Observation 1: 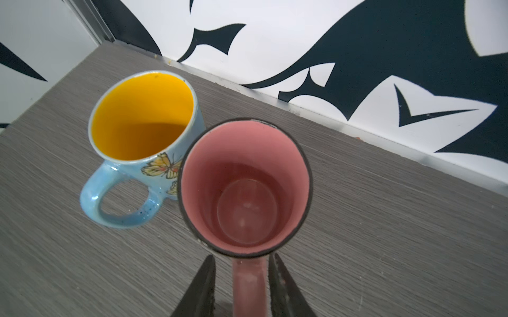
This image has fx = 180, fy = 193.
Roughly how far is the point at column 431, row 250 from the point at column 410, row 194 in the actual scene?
roughly 2.4in
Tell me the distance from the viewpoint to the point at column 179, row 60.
That's 14.4in.
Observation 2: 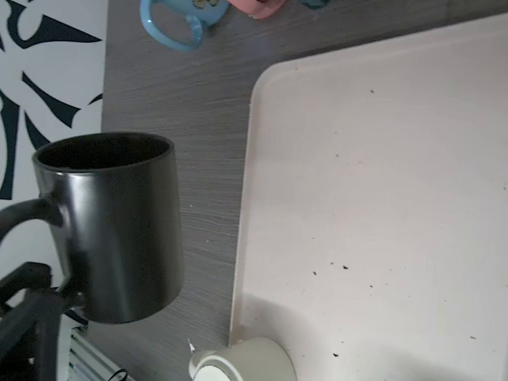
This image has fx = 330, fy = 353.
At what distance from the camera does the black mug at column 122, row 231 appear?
Roughly 7.2in from the viewpoint.
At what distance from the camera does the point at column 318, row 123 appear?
14.0in or so.
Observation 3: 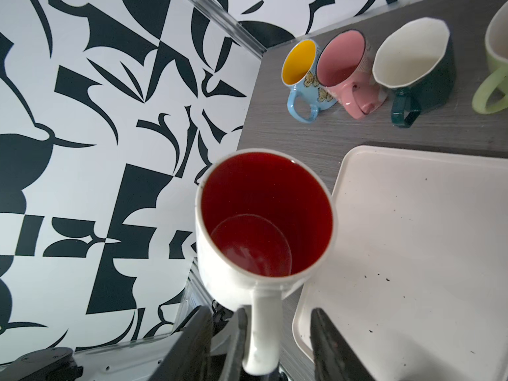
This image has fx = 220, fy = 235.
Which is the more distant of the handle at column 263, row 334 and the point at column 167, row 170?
The point at column 167, row 170 lies farther out.
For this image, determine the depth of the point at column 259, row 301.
I'd estimate 4.2in.
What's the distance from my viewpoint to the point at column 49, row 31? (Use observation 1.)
About 13.3in from the camera.
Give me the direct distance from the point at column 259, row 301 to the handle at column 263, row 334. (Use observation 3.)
Looks like 0.5in.
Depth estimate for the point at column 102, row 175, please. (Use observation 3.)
It's 23.7in away.
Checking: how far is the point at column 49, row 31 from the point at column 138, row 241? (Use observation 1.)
Somewhere around 16.6in.
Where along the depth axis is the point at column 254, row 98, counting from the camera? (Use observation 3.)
The depth is 28.5in.
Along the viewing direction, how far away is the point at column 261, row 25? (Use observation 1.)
Approximately 9.4in.
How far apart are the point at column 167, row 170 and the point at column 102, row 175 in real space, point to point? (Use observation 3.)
It comes to 6.6in.
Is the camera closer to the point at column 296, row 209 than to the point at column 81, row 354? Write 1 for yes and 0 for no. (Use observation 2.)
1
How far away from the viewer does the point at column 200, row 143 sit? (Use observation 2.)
It's about 18.7in away.
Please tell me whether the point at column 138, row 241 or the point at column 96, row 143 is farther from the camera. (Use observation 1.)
The point at column 138, row 241 is more distant.
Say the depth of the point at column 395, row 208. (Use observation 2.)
It's roughly 11.8in from the lens.
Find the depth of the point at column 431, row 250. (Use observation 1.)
Close to 7.8in.
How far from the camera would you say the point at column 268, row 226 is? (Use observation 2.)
Close to 15.2in.
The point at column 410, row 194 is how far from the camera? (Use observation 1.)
8.8in from the camera.
